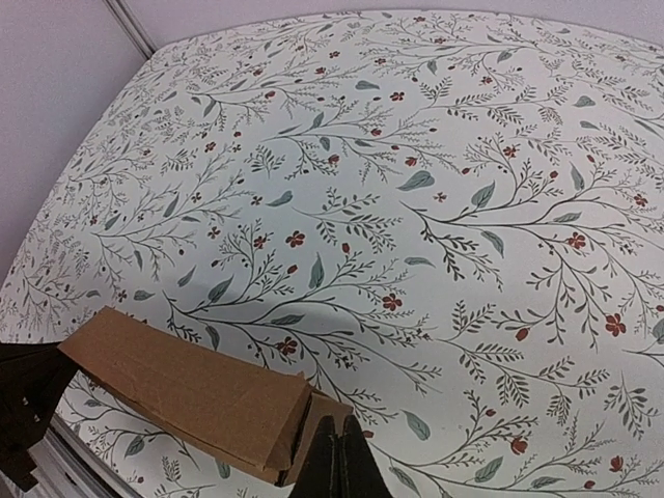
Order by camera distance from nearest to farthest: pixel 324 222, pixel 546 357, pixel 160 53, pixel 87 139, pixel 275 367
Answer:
pixel 546 357 → pixel 275 367 → pixel 324 222 → pixel 87 139 → pixel 160 53

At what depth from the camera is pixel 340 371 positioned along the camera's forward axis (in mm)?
250

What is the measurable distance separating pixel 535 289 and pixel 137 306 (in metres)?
0.373

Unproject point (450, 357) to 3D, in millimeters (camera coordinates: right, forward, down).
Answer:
(83, 234, 78)

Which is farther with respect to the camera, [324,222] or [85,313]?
[85,313]

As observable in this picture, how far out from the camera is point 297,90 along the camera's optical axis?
42.2 cm

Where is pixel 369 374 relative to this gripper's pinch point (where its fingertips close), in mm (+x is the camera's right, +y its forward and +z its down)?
(25, 151, 39)

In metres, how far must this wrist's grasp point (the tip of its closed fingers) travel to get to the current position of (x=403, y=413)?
0.153

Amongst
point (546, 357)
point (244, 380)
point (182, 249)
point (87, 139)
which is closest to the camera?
point (244, 380)

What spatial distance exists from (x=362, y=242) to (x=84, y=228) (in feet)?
1.338

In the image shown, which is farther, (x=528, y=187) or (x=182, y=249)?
(x=182, y=249)

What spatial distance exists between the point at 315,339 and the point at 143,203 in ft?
0.966

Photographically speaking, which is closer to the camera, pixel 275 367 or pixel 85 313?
pixel 275 367

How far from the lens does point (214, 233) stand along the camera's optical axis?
0.346m

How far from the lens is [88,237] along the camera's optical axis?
41.3 centimetres

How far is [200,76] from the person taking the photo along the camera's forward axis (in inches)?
20.64

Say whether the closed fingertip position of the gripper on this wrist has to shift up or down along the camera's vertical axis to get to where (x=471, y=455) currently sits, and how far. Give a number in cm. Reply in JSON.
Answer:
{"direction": "down", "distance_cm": 8.8}

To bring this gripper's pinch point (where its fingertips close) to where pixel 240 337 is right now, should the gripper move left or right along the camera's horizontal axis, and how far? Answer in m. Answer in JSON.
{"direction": "left", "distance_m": 0.080}

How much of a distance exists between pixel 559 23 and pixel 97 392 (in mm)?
762

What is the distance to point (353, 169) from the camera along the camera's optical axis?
33.5 cm

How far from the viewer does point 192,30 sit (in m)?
0.630

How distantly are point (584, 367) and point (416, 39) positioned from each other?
0.432 m

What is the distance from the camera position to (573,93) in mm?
310

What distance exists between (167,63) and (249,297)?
1.923ft

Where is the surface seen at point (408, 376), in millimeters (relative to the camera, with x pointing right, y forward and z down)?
(53, 236, 91)

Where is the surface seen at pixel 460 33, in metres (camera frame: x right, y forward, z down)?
(0.174, 0.403, -0.292)

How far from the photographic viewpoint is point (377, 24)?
46.0cm
